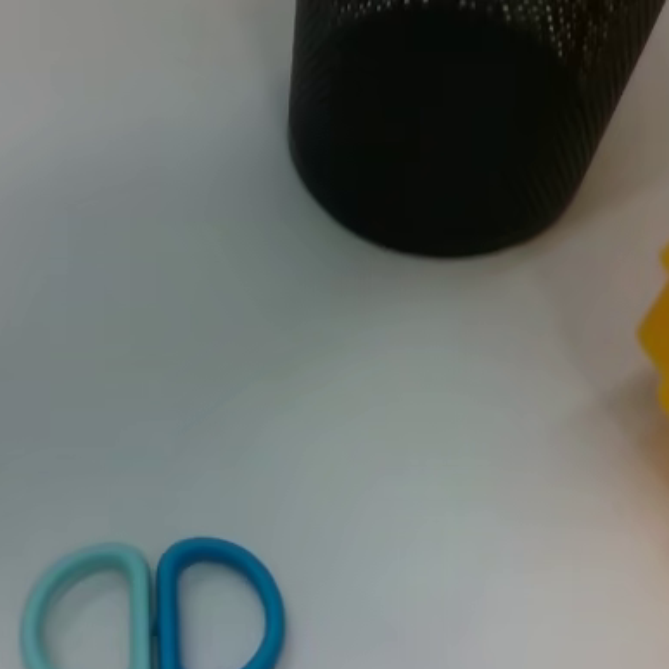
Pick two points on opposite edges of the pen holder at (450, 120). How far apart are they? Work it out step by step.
Actual size ≈ 7.6 cm
Edge pixels: (289, 127), (604, 127)
Size in the image = 604 - 289 = 315 px
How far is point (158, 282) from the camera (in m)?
0.26
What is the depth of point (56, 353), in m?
0.25
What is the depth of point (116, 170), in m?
0.27
